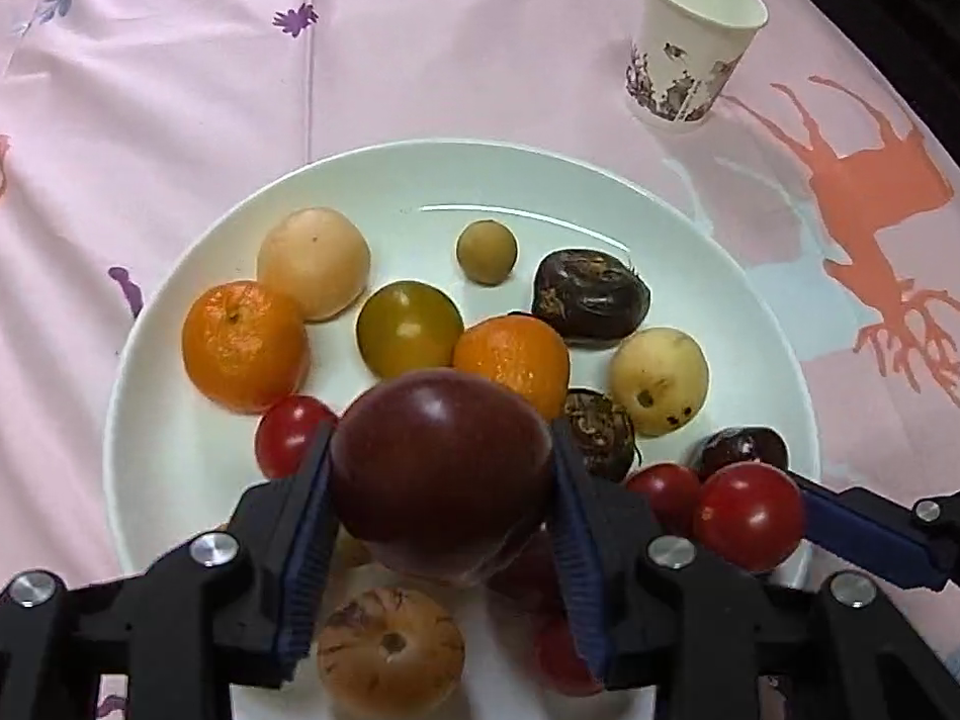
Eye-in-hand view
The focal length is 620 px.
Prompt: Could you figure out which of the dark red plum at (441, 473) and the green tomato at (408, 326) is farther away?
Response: the green tomato

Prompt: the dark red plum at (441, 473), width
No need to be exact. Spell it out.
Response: four centimetres

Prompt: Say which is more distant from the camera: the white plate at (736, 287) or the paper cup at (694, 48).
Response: the paper cup

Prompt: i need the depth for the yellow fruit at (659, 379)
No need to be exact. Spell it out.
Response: twenty centimetres

